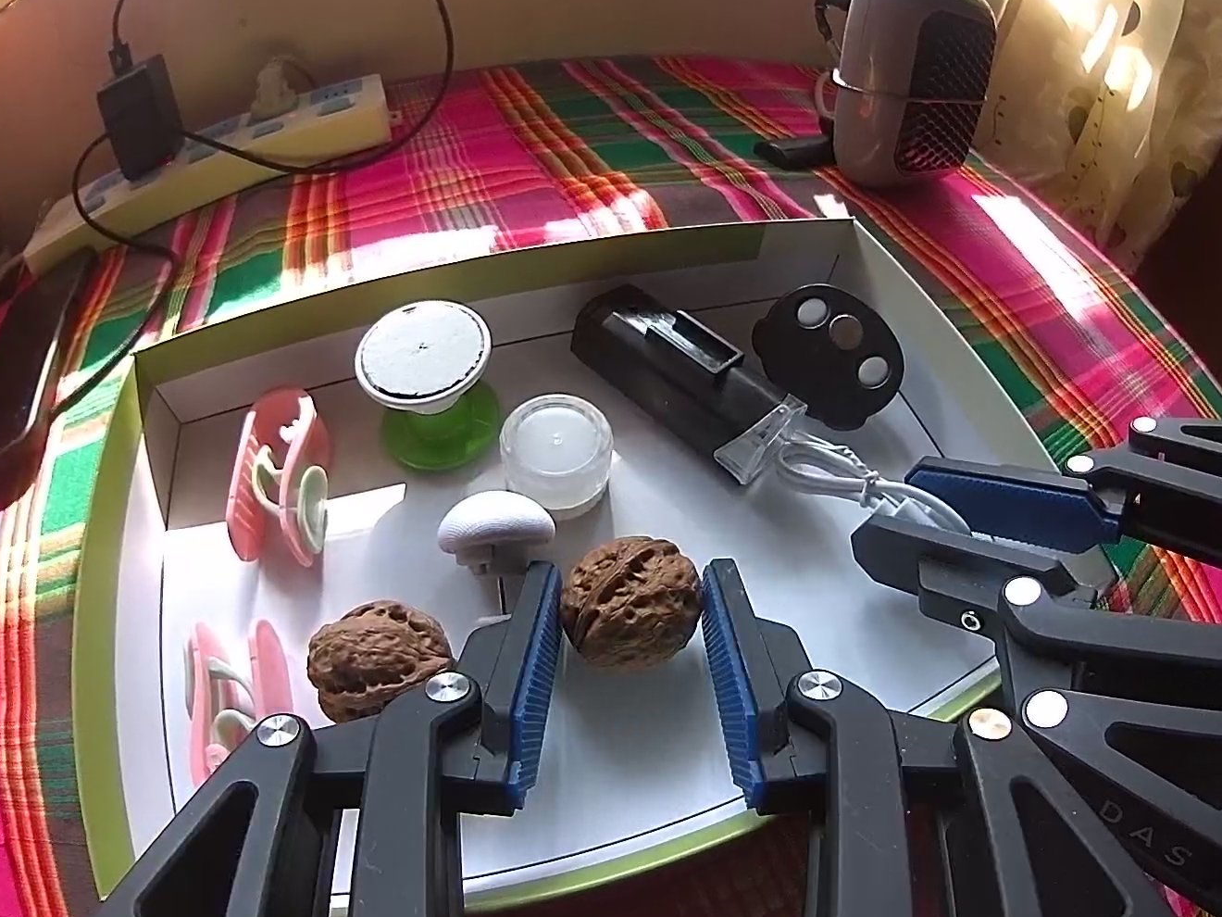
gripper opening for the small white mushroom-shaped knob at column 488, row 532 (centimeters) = 2
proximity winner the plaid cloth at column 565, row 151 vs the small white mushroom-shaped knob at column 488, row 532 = small white mushroom-shaped knob
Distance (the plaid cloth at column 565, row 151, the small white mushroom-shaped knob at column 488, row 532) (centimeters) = 23
